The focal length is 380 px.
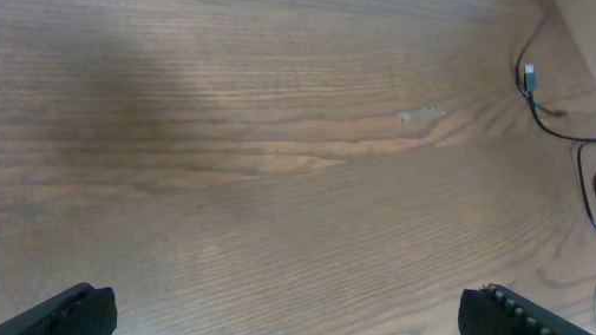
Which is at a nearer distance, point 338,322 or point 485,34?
point 338,322

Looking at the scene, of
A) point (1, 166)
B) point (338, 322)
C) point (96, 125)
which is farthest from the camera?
point (338, 322)

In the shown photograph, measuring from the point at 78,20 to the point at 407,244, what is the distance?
1.245 ft

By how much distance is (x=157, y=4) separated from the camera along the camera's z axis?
0.37 metres

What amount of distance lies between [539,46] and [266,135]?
0.59 meters

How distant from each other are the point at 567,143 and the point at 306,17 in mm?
479

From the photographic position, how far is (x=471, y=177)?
19.30 inches

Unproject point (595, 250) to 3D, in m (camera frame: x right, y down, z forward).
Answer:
(0.434, 0.122, 0.561)

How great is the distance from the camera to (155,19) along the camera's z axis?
360mm

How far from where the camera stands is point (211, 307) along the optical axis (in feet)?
0.98

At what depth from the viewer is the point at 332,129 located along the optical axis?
1.353ft

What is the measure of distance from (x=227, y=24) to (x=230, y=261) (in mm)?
240

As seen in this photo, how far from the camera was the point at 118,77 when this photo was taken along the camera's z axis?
0.33m

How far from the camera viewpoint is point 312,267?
1.149ft

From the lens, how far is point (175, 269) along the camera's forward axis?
0.30 metres

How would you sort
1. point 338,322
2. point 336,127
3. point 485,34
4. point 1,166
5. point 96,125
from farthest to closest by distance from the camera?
point 485,34, point 336,127, point 338,322, point 96,125, point 1,166

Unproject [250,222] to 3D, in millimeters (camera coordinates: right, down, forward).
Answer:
(-42, 48, 337)

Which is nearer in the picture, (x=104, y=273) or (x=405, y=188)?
(x=104, y=273)

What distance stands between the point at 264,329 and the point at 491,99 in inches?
18.29

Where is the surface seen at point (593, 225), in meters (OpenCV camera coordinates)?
(0.444, 0.088, 0.579)

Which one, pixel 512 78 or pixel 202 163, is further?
pixel 512 78

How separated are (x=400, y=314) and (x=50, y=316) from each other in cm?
35.8

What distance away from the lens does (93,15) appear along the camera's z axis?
13.12 inches
